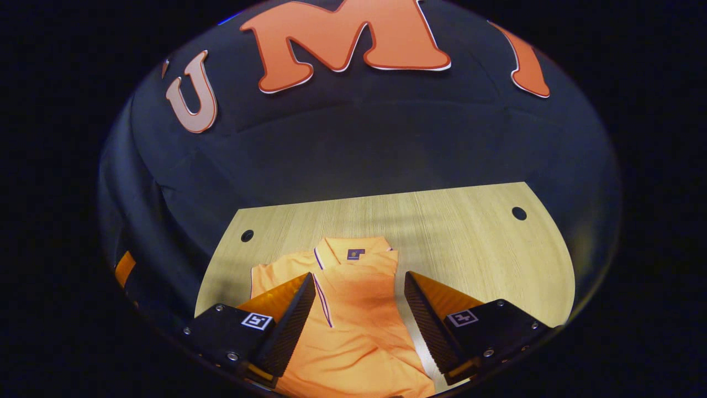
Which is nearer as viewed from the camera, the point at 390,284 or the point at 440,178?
the point at 390,284

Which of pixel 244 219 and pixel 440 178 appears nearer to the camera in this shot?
pixel 440 178

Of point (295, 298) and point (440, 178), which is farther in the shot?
point (440, 178)

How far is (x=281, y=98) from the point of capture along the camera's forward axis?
0.28 meters

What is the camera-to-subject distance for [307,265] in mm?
387

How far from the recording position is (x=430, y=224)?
41.2cm

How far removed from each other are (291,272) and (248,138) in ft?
1.29

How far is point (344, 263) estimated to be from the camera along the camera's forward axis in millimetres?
370

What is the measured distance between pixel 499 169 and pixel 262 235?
0.76 meters

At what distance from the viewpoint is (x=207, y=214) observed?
542 millimetres

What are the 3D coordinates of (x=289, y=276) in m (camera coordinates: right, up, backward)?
(-0.155, -0.197, -0.370)

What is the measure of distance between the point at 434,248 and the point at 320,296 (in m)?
0.27

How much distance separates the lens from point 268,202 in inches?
23.20

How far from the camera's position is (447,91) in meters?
0.24

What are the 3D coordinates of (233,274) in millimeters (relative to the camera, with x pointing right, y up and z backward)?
(-353, -234, -390)

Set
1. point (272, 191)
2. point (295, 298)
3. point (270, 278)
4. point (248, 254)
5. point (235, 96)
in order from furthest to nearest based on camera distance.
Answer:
point (272, 191) → point (248, 254) → point (270, 278) → point (235, 96) → point (295, 298)

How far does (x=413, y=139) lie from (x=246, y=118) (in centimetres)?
38.8

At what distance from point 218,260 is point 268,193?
0.32 metres

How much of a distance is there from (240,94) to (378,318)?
0.58 metres

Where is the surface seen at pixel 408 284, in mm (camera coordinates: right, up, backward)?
(46, -78, -132)

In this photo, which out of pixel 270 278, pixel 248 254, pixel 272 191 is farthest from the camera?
pixel 272 191

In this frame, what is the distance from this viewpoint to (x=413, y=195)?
50.4 centimetres

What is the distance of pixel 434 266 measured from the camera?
1.063 ft
